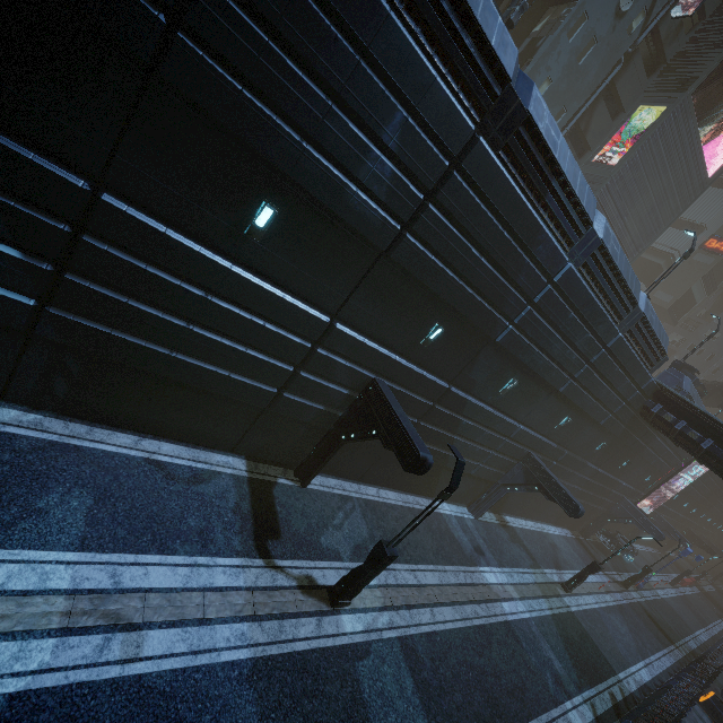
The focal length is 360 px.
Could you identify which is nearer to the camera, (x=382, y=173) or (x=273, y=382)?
(x=382, y=173)

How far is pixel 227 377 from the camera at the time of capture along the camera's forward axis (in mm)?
10336

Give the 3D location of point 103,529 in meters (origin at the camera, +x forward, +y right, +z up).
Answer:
(8.06, -5.76, -3.74)

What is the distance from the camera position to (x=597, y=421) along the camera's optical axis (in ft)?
66.8

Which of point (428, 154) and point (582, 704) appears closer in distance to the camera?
point (428, 154)

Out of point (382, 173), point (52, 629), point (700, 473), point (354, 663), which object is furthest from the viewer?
point (700, 473)

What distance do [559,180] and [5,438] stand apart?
16066 millimetres

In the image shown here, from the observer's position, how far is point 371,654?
9867mm

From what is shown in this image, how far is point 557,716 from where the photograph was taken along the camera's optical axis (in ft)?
41.3

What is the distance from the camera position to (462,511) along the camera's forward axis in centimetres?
2033

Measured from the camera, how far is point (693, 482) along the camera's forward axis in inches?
1400

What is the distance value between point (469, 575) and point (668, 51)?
34.9 m

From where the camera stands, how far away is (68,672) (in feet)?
19.9

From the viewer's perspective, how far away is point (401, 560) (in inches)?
539

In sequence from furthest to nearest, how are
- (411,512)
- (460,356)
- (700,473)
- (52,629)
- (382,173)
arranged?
(700,473)
(411,512)
(460,356)
(382,173)
(52,629)

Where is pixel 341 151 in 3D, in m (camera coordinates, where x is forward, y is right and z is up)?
(7.99, -0.44, 4.63)

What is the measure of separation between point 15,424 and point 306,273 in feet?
25.7

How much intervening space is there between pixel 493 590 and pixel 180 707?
13.7 meters

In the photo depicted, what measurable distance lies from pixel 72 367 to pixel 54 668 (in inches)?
239

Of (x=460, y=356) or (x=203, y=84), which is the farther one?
(x=460, y=356)

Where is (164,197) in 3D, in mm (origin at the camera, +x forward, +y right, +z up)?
(7531, -4107, 3424)

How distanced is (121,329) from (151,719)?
7715mm

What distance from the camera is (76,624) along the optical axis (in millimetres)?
6566
